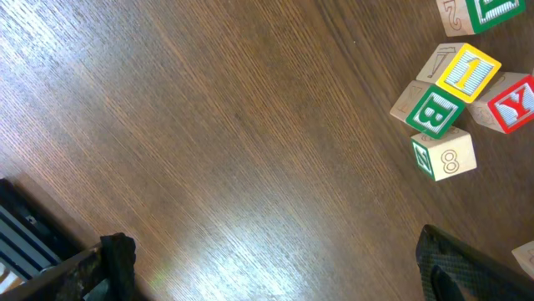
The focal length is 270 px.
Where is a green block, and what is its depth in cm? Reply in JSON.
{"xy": [438, 109], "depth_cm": 18.7}
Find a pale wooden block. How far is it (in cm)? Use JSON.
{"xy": [445, 158], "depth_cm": 19.8}
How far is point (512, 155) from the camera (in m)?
0.23
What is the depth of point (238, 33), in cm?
20.6
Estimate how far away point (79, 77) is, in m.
0.23
